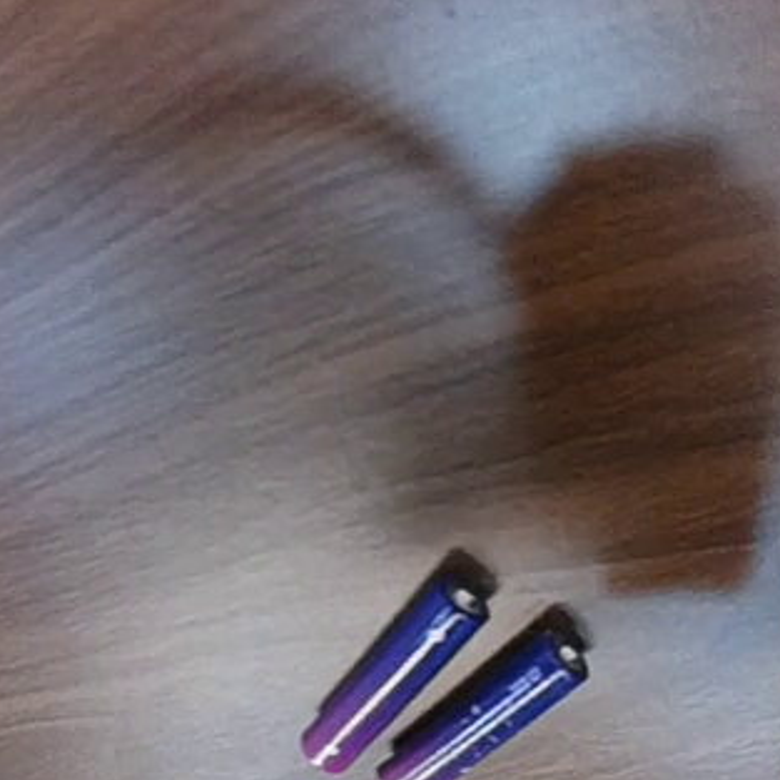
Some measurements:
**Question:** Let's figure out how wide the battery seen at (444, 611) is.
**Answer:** Approx. 1.1 cm.

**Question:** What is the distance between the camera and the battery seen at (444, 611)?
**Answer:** Approx. 12.8 cm.

